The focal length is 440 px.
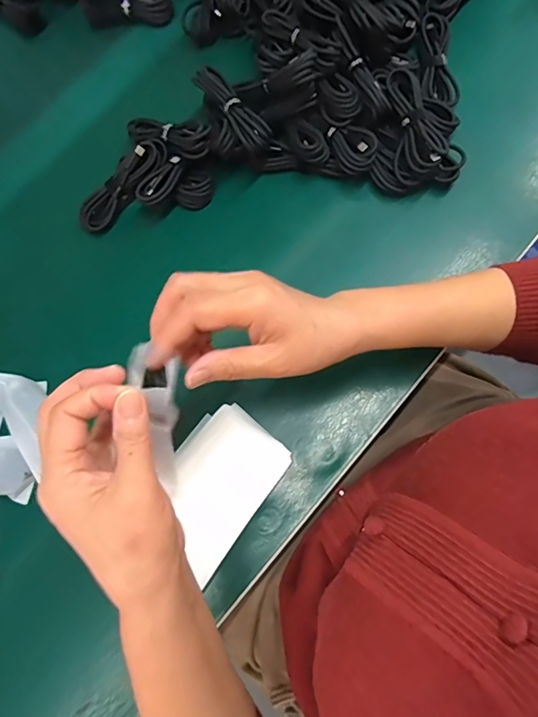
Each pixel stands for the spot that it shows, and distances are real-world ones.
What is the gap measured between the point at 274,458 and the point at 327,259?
0.756ft

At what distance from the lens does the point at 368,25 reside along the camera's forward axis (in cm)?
42.4

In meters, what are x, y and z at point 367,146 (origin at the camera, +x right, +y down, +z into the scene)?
(0.096, -0.207, 0.432)

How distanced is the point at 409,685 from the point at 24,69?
71.1 centimetres

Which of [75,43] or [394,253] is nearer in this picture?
[394,253]

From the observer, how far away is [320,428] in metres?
0.399

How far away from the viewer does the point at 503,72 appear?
498 mm

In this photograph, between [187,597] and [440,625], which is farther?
[187,597]

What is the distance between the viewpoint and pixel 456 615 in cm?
20.3

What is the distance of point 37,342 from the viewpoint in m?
0.463

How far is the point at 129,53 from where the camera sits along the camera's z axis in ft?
1.774

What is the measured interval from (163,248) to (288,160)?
16.9cm

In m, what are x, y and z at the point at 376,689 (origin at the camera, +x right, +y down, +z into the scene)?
(0.049, 0.153, 0.204)

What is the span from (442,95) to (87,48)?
0.429 m

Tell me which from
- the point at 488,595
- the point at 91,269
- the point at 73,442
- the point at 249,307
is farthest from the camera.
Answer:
the point at 91,269

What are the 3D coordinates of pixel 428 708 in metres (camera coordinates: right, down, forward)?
(0.067, 0.147, 0.186)

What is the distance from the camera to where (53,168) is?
0.513m

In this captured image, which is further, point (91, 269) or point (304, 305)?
point (91, 269)

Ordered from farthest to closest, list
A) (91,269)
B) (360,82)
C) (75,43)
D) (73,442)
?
(75,43)
(91,269)
(360,82)
(73,442)

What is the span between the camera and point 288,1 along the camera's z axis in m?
0.467

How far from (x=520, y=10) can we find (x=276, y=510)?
23.57 inches

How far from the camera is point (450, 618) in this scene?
0.203 metres

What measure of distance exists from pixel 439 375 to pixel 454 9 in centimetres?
40.1
